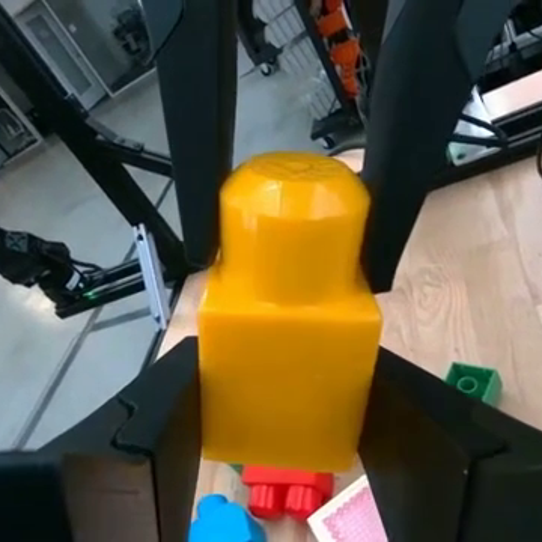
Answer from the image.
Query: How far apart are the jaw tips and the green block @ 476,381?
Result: 295 mm
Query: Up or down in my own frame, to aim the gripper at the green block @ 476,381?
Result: down
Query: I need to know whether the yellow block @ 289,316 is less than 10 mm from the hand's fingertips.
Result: nope
